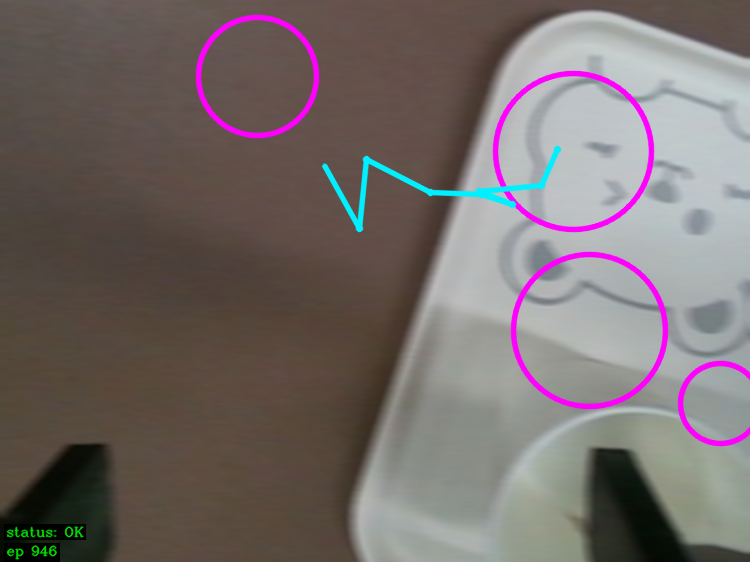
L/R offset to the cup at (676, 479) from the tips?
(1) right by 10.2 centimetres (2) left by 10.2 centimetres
1
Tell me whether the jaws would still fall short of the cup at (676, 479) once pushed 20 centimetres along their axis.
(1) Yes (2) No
2
